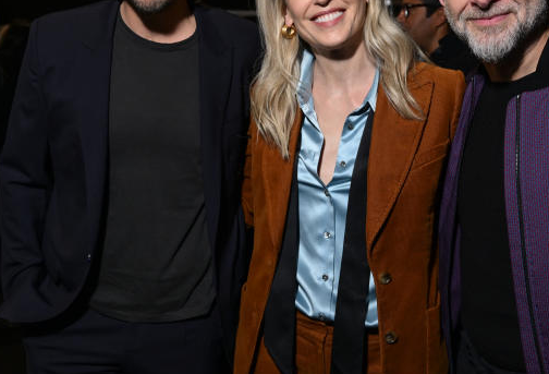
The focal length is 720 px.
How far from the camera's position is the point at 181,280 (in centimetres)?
179

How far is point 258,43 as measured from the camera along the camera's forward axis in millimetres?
1934

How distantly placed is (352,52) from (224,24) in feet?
1.20

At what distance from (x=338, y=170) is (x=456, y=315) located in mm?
419

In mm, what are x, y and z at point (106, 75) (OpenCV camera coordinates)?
(-409, -272, 1767)

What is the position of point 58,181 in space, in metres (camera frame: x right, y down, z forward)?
(-0.54, -0.02, 1.85)

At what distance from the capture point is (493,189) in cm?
142

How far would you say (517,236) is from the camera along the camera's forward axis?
4.39ft

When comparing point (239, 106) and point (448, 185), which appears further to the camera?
point (239, 106)

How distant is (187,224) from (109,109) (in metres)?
0.34

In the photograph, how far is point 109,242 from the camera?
181 centimetres

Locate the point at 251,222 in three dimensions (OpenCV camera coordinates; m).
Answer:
(-0.06, 0.10, 1.95)

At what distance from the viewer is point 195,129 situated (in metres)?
1.77

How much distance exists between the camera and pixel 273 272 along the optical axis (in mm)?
1688

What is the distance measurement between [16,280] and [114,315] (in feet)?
0.88

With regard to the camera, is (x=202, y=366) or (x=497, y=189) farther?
(x=202, y=366)

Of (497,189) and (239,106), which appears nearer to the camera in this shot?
(497,189)

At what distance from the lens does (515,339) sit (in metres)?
1.39

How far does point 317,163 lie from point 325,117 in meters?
0.13

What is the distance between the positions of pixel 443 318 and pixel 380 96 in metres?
0.52

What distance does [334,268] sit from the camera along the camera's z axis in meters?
1.65
